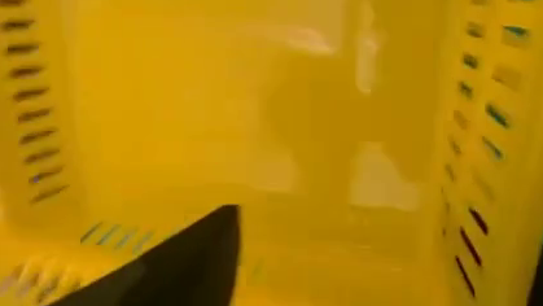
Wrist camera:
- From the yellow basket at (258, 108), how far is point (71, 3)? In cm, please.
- Approx. 7.4 centimetres.
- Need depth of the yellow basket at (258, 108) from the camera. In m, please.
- Approx. 0.139 metres.
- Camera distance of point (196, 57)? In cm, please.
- Approx. 14.0 centimetres.
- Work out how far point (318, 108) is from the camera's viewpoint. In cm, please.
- Approx. 13.1 centimetres.
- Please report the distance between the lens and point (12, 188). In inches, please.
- Approx. 5.8 inches.
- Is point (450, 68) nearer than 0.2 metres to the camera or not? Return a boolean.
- True
